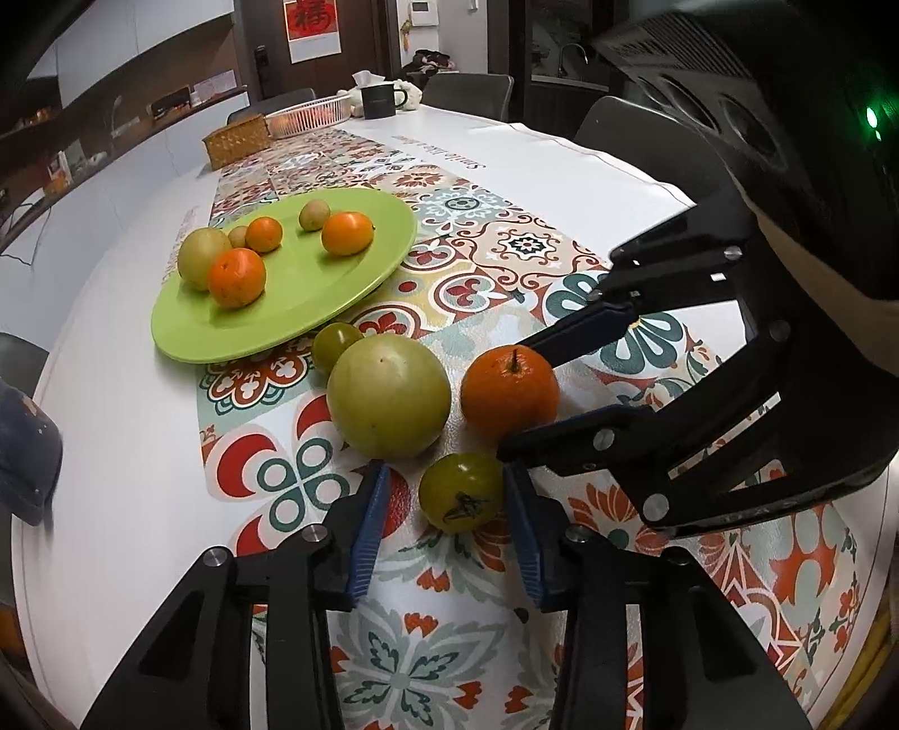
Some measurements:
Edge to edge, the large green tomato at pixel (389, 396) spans 1.8 in.
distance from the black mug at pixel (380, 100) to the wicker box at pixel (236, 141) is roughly 14.2 in
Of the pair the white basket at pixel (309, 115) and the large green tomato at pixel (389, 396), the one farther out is the white basket.
